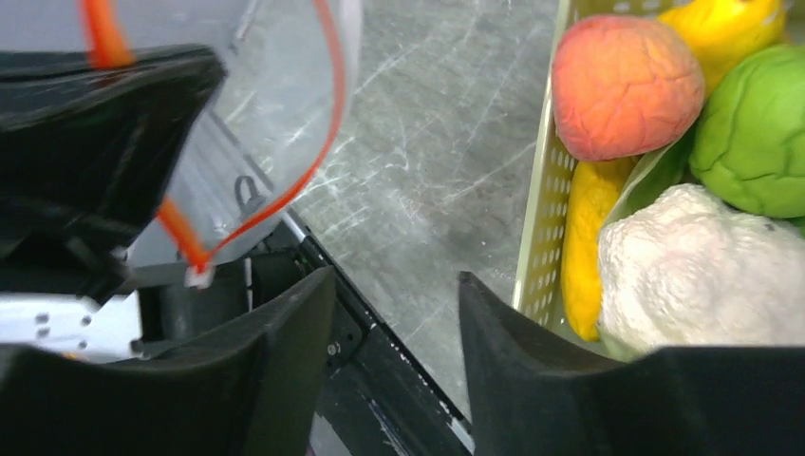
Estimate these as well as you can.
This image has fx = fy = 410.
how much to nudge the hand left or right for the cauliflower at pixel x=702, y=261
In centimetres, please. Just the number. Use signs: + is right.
12.2
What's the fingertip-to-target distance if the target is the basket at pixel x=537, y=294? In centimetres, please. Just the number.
13.1
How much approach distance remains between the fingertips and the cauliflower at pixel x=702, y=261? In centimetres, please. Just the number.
1.2
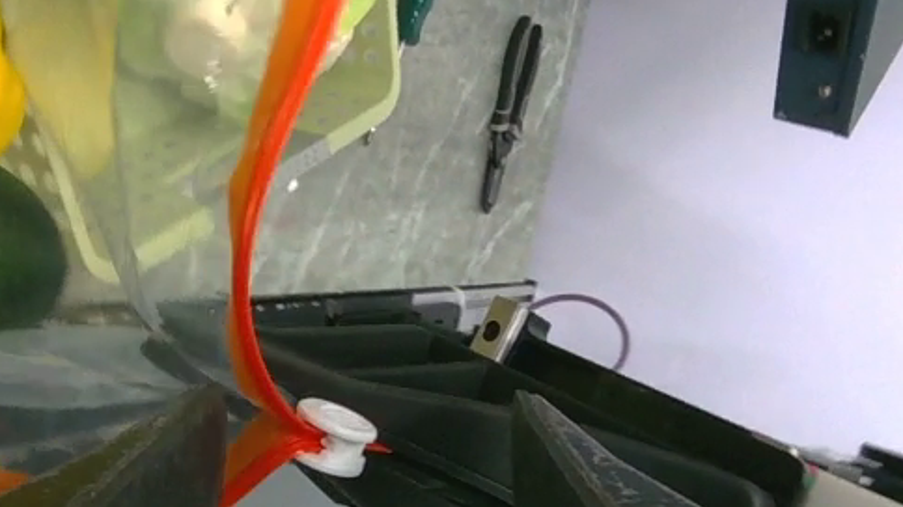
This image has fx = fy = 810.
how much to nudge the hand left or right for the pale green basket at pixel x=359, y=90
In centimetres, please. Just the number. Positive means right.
-1.8
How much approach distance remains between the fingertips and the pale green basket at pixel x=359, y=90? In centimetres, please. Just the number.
27.6
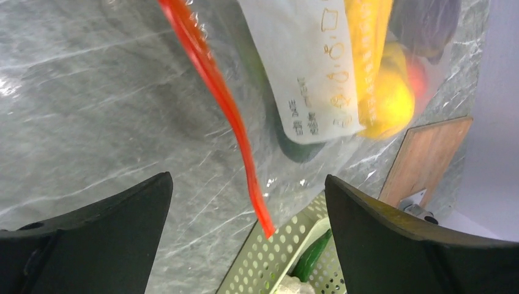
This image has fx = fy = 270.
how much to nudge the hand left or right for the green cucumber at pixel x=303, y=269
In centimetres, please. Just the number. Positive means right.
8.6
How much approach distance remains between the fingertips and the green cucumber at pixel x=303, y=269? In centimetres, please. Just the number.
5.0
